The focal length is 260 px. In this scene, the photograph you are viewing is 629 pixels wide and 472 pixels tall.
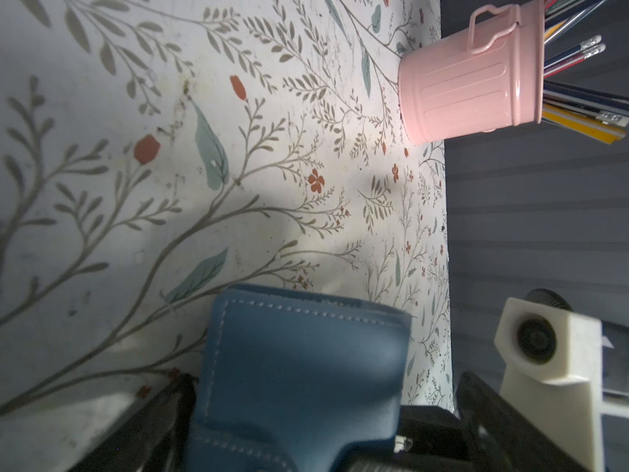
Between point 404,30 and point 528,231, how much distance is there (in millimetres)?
344

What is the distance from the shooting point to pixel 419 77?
0.25 m

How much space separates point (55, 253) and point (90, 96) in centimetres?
4.4

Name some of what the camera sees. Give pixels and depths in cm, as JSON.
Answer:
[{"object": "pink pencil cup", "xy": [469, 82], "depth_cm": 22.8}]

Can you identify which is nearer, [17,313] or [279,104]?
[17,313]

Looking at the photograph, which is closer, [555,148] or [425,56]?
[425,56]

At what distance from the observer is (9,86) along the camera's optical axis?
0.228ft

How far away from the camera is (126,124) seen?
8.9 centimetres

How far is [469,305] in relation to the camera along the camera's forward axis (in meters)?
0.48

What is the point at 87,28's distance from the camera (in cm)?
8.1

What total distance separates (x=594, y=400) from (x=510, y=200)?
0.40 m

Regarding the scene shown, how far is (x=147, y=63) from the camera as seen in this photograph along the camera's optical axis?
9.3cm

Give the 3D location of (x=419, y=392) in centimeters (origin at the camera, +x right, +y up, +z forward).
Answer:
(12.9, -17.9, 31.9)

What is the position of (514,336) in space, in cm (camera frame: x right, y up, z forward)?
(10.2, -4.8, 13.1)

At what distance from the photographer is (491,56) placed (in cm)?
21.3

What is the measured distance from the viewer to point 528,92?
21.0cm

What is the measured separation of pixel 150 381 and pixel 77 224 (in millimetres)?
54

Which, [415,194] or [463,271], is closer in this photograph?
[415,194]
